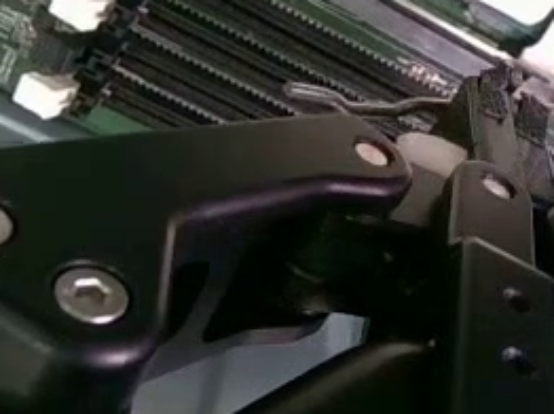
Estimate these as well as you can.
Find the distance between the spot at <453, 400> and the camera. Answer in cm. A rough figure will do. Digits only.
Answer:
7
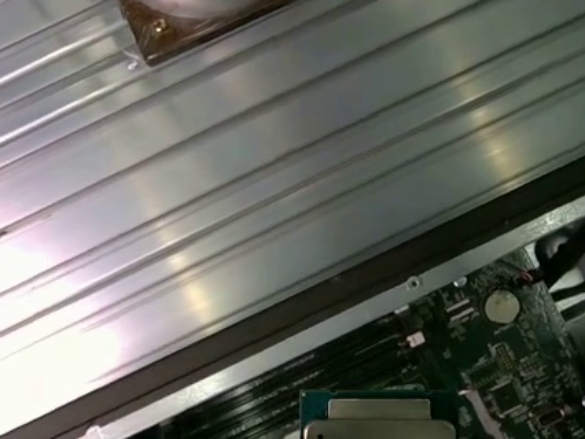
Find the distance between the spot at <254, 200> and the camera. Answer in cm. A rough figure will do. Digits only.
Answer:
37
